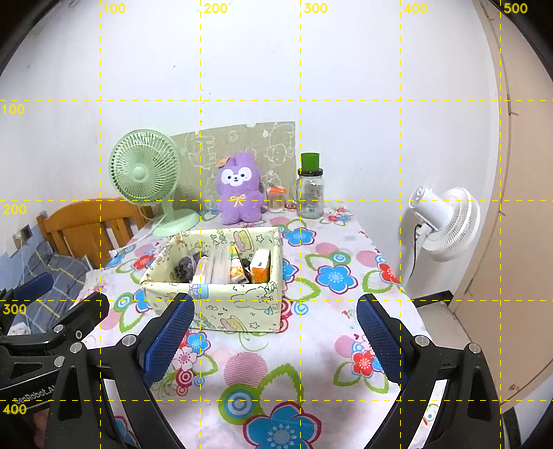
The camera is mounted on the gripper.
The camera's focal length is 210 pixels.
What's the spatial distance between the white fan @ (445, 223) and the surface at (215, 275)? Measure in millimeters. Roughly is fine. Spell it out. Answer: seven hundred nineteen millimetres
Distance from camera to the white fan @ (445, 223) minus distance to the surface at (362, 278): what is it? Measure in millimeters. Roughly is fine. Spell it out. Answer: one hundred seventy-three millimetres
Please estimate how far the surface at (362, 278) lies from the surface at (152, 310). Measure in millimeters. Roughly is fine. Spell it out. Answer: four hundred one millimetres
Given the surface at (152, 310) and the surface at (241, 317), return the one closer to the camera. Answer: the surface at (241, 317)
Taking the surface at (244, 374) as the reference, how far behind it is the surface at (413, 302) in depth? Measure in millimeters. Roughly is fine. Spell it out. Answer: eight hundred twenty millimetres
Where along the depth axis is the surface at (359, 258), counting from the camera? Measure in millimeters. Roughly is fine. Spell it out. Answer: four hundred thirty-four millimetres
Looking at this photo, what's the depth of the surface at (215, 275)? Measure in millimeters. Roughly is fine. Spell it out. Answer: three hundred twenty-two millimetres
